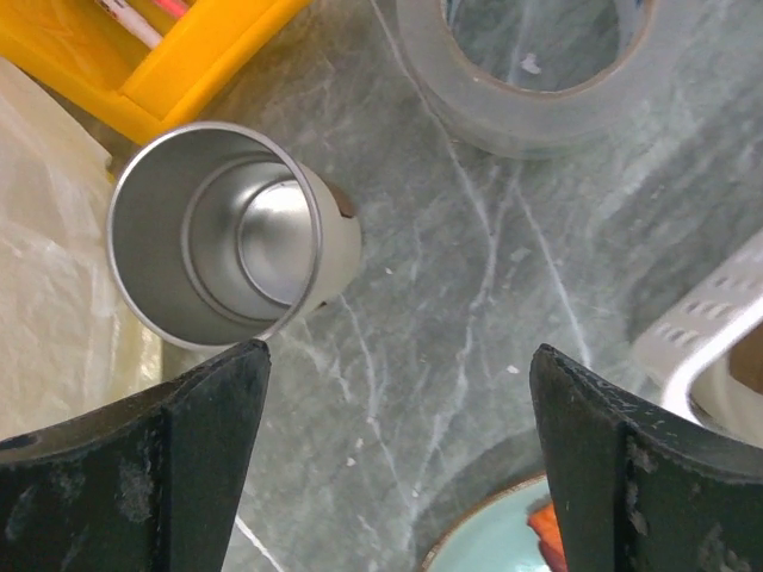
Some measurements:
**After mirroring the image top-to-bottom, is the tape roll at pixel <526, 124> on the left or right side?**
Right

**If the tape roll at pixel <526, 124> is the target, which direction of camera turn would correct the aim, left or right?**
Right

